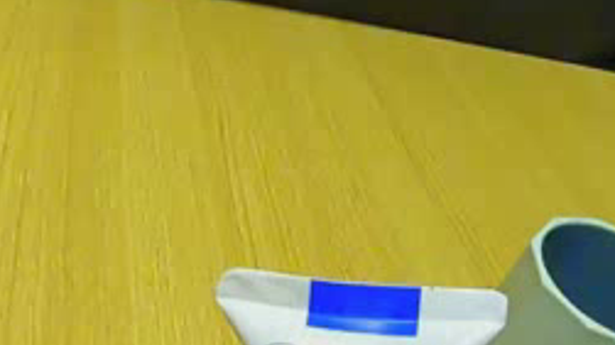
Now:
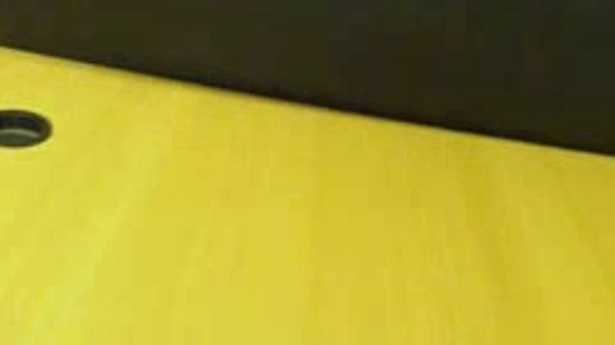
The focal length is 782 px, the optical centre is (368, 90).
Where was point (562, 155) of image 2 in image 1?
[201, 11]
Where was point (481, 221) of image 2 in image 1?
[73, 79]
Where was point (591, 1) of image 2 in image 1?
out of view
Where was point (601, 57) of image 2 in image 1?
out of view
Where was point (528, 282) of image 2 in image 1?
[103, 148]
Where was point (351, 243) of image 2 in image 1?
out of view
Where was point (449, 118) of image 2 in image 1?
out of view
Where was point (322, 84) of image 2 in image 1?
out of view
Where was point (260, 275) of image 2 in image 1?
out of view
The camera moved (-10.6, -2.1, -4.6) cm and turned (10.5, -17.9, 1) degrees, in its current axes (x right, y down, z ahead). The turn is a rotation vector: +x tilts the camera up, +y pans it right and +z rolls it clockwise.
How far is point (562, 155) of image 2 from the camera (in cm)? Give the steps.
Same point in image 1: (201, 11)
Lens distortion: too large to triangulate
Depth ≈ 65.6 cm
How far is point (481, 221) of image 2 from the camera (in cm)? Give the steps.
Same point in image 1: (73, 79)
Lens distortion: too large to triangulate
Depth ≈ 51.2 cm
